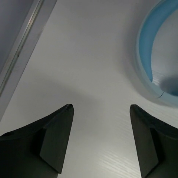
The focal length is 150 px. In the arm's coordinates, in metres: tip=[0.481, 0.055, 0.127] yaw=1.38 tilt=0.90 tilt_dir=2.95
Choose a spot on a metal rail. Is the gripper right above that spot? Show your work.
Metal rail: pixel (17, 63)
Going straight down, the gripper lands at: (103, 100)
Offset right in the image ≈ -0.154 m
Offset up in the image ≈ 0.068 m
Image right, in the arm's axes = (cos(yaw), sin(yaw)) = (cos(1.38), sin(1.38)) = (0.190, 0.982)
Image up, in the arm's axes = (-sin(yaw), cos(yaw)) = (-0.982, 0.190)
Move = offset right · image right + offset up · image up = -0.154 · (0.190, 0.982) + 0.068 · (-0.982, 0.190) = (-0.096, -0.138) m
Goal = tip + move = (0.481, 0.055) + (-0.096, -0.138) = (0.385, -0.083) m
Length of the move = √((-0.096)² + (-0.138)²) = 0.168 m
Lined up (within 0.02 m)? 0.168 ≥ 0.02, so no
